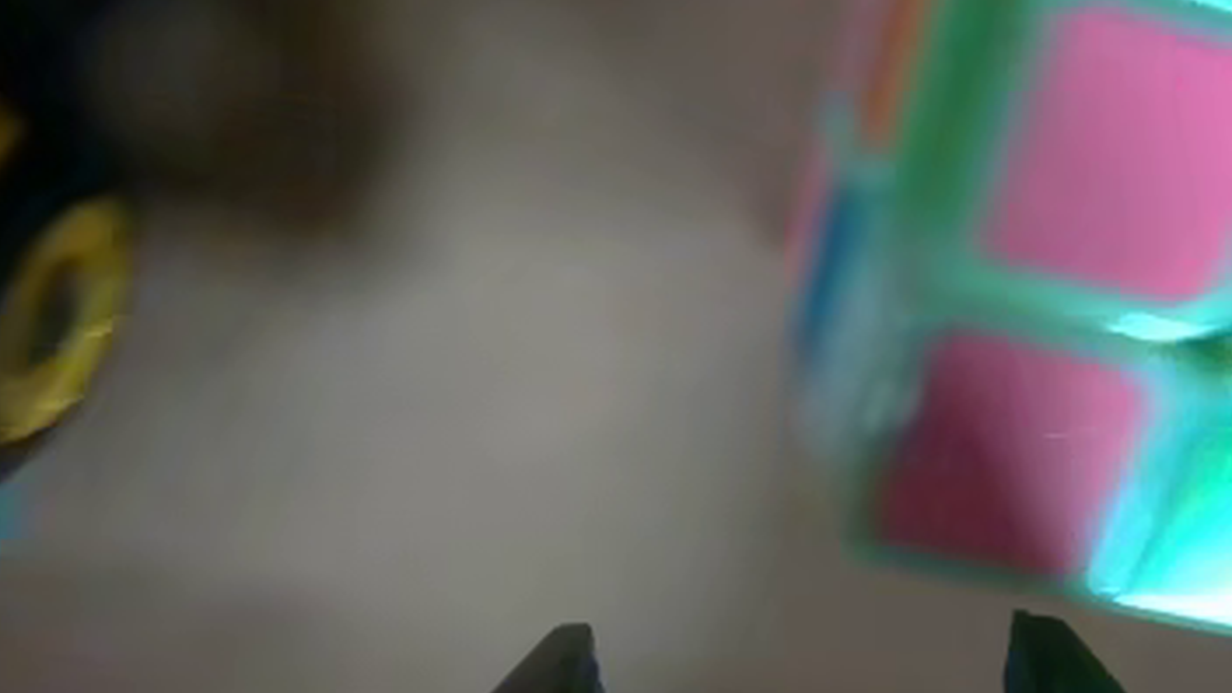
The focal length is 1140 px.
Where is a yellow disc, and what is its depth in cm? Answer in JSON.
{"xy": [50, 341], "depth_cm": 9.4}
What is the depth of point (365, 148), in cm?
11.5
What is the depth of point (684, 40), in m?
0.11
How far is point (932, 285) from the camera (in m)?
0.08
